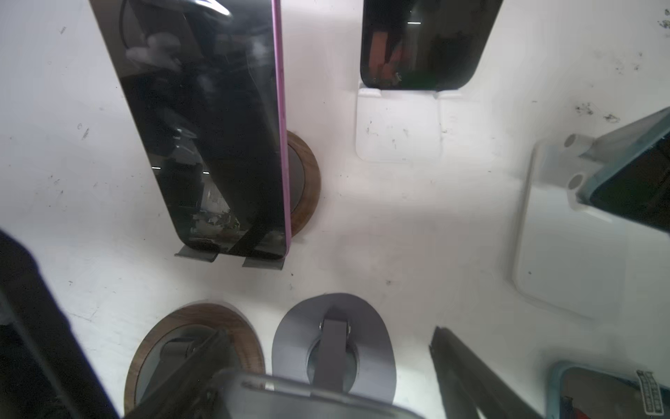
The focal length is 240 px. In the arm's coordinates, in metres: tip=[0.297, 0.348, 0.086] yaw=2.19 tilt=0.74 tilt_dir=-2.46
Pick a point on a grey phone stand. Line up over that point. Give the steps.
Grey phone stand: pixel (290, 348)
Going straight down, the gripper lands at: (340, 314)
Gap right in the picture ≈ -0.035 m
Gap up in the picture ≈ -0.022 m
Picture right, in the arm's axes = (cos(yaw), sin(yaw)) = (cos(2.19), sin(2.19)) = (-0.580, 0.814)
Picture up, in the arm's axes = (-sin(yaw), cos(yaw)) = (-0.814, -0.580)
Move = gap right × picture right + gap up × picture up = -0.035 × (-0.580, 0.814) + (-0.022) × (-0.814, -0.580) = (0.038, -0.016) m
New position = tip + move = (0.297, 0.348) + (0.038, -0.016) = (0.335, 0.332) m
Distance to move = √(0.038² + (-0.016)²) = 0.041 m
Lined up before the move (within 0.02 m)? 0.041 ≥ 0.02, so no
